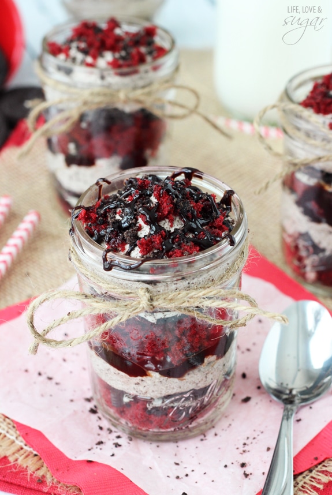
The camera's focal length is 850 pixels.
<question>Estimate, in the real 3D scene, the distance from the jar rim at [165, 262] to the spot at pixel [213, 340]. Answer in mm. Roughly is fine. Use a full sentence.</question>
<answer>Measured in 3D, the distance from the jar rim at [165, 262] to the spot at pixel [213, 340] is 50 mm.</answer>
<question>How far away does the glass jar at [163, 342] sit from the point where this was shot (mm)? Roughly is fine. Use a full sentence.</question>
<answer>Relative to the camera, the glass jar at [163, 342] sits at a depth of 346 mm.</answer>
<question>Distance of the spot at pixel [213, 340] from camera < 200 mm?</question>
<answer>No.</answer>
